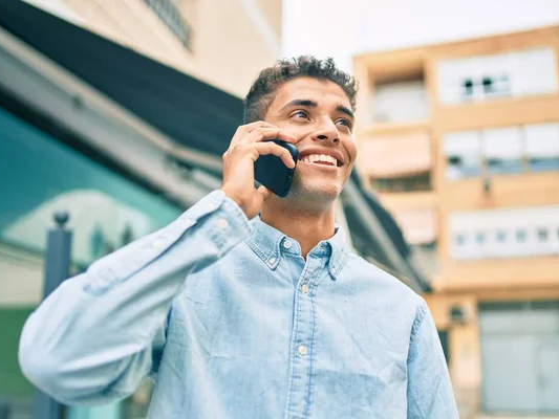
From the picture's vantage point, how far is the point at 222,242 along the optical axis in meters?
1.03

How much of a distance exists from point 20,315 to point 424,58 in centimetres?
1866

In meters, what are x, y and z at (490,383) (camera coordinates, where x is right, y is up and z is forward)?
(6.53, -5.41, 17.23)

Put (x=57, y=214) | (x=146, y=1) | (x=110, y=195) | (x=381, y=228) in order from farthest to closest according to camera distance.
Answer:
(x=381, y=228) > (x=110, y=195) > (x=146, y=1) > (x=57, y=214)

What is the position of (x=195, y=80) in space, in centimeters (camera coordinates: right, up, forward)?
(-44, 68, 294)

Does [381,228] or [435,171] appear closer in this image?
[381,228]

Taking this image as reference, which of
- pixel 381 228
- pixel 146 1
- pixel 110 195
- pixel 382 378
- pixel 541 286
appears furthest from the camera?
pixel 541 286

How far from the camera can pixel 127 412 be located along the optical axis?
15.4ft

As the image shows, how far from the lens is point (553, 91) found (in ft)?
59.2

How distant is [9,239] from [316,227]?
2683 mm

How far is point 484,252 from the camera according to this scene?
57.2ft

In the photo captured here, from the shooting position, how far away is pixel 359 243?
7071mm

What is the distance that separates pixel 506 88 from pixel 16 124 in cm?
1821

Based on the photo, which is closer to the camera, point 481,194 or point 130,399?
point 130,399

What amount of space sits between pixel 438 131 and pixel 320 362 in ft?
61.3

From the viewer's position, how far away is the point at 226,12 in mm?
4640

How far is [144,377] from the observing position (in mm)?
1107

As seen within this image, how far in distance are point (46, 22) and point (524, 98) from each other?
727 inches

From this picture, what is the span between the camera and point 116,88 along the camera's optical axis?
3.30 meters

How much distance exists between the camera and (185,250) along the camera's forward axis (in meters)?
1.00

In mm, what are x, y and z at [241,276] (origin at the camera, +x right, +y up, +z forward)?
(-84, -149, 1253)

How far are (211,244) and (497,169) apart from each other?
61.2 feet

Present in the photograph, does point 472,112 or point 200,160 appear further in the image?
point 472,112
